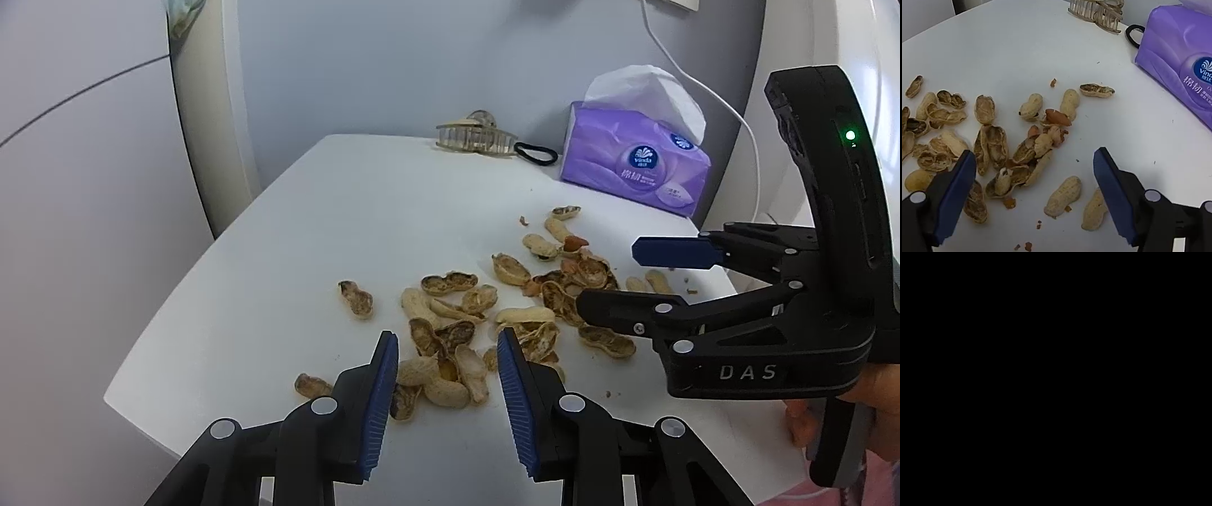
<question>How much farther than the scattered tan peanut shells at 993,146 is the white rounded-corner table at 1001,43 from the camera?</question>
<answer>about 3.1 inches</answer>
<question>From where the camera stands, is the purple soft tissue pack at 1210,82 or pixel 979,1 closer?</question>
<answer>the purple soft tissue pack at 1210,82</answer>
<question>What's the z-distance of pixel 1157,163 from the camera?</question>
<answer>about 5.4 inches</answer>
